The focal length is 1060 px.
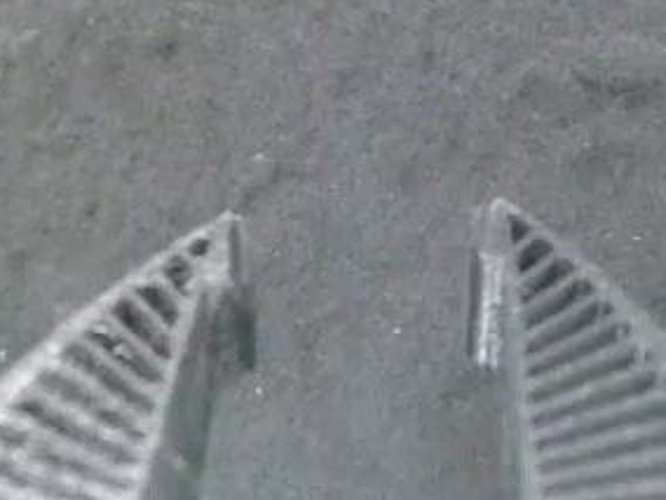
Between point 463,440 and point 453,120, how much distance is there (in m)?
0.055

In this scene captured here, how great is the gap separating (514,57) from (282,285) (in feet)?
0.197

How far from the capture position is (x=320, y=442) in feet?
0.576

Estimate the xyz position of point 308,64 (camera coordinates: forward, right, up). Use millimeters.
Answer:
(193, -5, 34)

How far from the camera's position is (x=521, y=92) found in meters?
0.192

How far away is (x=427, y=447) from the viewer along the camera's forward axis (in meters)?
0.175

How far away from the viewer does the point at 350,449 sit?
0.576 feet

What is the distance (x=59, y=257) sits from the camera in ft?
0.604

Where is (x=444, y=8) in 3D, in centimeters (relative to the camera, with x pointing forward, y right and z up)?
(19.6, 2.1, 4.5)

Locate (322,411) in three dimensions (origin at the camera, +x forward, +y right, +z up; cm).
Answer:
(17.7, -0.2, -2.6)

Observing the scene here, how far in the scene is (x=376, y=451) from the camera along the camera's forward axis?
17.5cm

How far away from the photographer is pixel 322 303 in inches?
7.15

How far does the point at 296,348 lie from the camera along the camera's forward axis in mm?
180

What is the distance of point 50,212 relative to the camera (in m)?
0.186

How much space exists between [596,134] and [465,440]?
0.059 m
